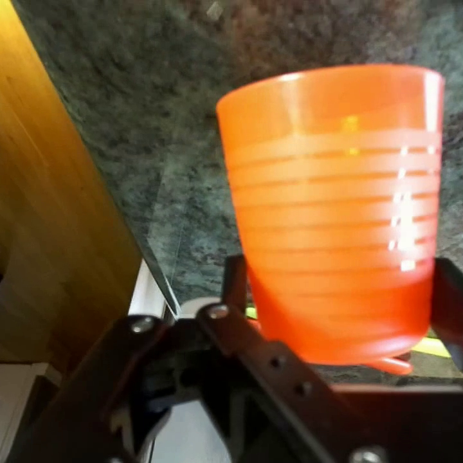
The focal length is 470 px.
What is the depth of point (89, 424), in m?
0.083
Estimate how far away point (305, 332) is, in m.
0.144
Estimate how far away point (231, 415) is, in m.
0.105
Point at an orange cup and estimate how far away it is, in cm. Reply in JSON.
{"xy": [331, 130], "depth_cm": 12.3}
